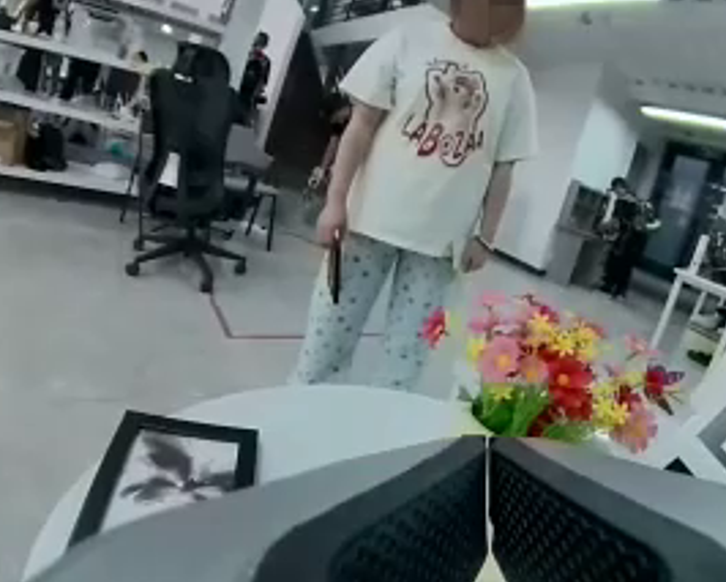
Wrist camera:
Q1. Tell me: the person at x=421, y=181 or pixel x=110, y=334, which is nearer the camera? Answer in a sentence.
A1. When the person at x=421, y=181 and pixel x=110, y=334 are compared by distance to the camera, the closer is the person at x=421, y=181.

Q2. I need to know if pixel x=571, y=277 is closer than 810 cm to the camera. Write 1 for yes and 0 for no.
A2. 1

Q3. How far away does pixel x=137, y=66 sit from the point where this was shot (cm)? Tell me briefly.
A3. The camera is separated from pixel x=137, y=66 by 262.6 cm.

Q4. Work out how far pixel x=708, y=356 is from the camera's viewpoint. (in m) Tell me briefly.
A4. Along the camera's viewing axis, pixel x=708, y=356 is 2.848 m out.

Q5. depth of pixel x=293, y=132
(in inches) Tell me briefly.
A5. Measured from the camera, pixel x=293, y=132 is 205.5 in away.

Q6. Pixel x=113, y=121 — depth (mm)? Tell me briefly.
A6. Pixel x=113, y=121 appears at a camera distance of 2693 mm.

